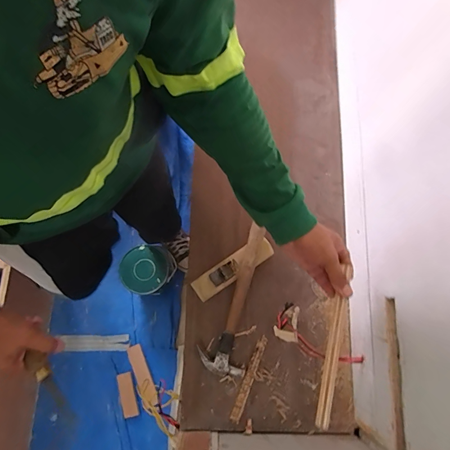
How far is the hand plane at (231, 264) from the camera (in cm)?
73.9
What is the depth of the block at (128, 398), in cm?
130.7
